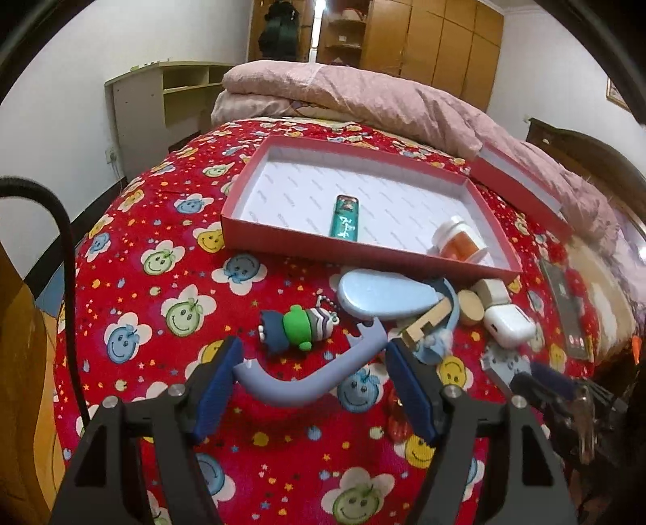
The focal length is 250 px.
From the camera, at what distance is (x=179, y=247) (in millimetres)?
189

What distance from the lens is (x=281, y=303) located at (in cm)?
17.0

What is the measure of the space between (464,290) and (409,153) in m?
0.379

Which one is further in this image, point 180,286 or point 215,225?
point 215,225

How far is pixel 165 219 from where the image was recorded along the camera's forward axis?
8.13 inches

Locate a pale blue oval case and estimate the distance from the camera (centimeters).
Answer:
[382,297], 16.4 centimeters

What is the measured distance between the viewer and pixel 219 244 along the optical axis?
19.7 centimetres

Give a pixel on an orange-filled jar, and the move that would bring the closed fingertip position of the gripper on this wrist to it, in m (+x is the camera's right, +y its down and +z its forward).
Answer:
(460,240), offset (0.128, -0.065, 0.055)

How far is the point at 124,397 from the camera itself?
109 millimetres

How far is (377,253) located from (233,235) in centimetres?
10.8

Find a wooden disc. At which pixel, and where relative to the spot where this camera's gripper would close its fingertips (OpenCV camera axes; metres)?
(470,309), offset (0.130, -0.007, 0.041)

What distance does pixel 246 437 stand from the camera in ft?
0.374

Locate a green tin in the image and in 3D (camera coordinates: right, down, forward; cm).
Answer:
(346, 218), at (3.0, -5.1, 21.4)

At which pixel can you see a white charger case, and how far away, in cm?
(509, 325), 14.9 cm

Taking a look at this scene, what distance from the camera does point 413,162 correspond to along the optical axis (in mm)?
283

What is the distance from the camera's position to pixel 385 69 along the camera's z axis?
192.2 centimetres

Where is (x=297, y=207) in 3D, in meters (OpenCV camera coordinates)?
(-0.014, -0.066, 0.232)

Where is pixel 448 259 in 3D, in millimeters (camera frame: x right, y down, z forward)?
(105, -13, 172)

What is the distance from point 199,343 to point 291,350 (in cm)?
6.0

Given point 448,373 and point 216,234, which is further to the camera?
point 216,234

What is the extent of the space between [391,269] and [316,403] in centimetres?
11.5

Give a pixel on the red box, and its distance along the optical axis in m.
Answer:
(259, 232), 0.173 m

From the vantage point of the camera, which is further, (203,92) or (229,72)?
(203,92)
